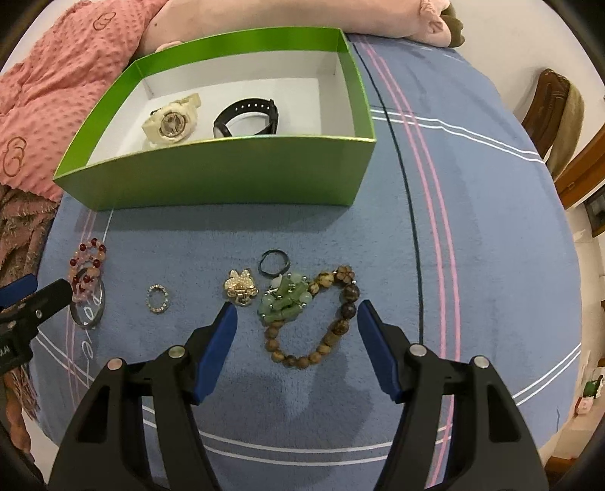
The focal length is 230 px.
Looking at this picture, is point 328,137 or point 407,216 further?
point 407,216

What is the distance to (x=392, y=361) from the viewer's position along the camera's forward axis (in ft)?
0.23

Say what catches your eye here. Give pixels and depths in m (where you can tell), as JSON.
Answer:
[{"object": "cream watch", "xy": [170, 121], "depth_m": 0.182}, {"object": "brown bead bracelet", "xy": [333, 332]}, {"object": "blue bedspread", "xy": [473, 234], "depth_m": 0.169}, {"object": "green box", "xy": [227, 174], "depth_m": 0.141}, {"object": "black watch", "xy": [246, 117], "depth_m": 0.213}]

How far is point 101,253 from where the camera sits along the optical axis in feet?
0.52

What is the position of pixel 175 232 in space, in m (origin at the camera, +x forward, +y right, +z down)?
(0.173, -0.102, -0.012)

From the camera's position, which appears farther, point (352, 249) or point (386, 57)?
point (386, 57)

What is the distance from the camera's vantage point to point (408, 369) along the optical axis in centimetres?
6.6

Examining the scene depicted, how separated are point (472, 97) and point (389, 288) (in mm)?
371

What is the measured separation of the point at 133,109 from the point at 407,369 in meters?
0.38

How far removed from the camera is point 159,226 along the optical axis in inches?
6.89

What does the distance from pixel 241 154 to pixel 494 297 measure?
0.757 feet

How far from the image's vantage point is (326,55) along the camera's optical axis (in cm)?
21.0

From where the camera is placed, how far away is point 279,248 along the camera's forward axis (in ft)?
0.55

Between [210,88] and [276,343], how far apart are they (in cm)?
30.6

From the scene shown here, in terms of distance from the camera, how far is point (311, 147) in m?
0.12

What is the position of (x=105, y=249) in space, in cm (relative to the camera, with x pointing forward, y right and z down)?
(16.7, -18.7, 0.2)

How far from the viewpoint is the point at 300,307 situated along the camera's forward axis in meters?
0.14

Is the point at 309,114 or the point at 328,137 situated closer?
the point at 328,137
